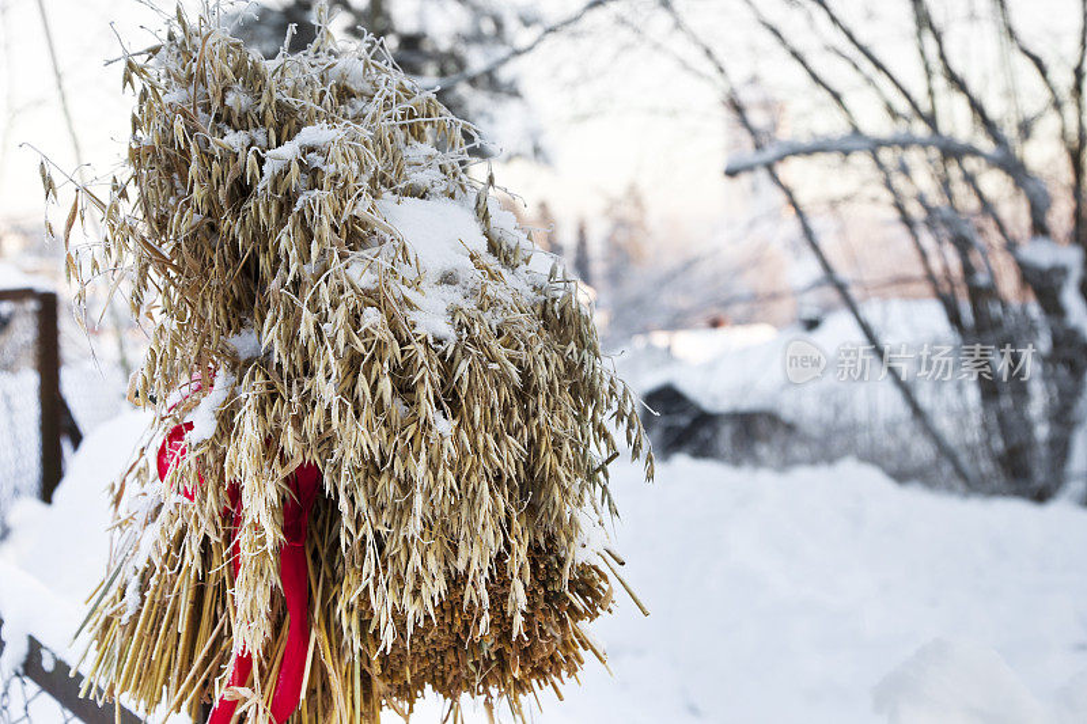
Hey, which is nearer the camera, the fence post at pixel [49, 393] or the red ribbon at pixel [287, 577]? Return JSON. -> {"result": "red ribbon"}
